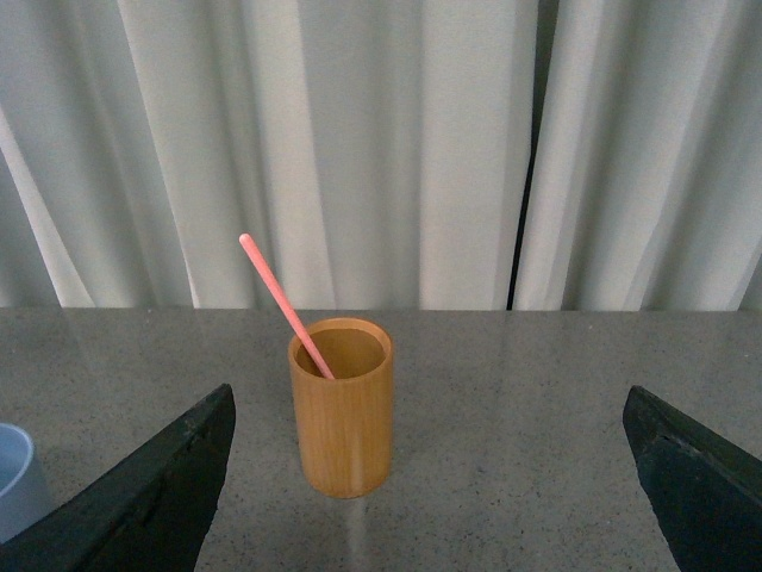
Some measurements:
Give the distance from the end effector fingertips to the holder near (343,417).
Options: 25.2 cm | 9.3 cm | 15.3 cm
-> 25.2 cm
